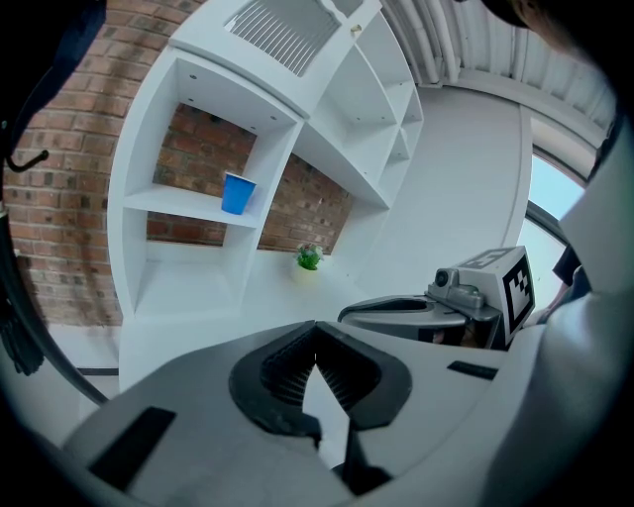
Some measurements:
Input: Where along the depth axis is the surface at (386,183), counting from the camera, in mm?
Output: 787 mm
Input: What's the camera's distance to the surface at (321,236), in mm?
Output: 1024 mm
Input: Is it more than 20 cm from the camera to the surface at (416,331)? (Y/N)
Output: N
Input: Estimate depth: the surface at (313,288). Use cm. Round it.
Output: 67 cm
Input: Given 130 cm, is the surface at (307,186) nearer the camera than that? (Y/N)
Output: Y
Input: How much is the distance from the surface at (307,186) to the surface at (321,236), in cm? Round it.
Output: 37 cm
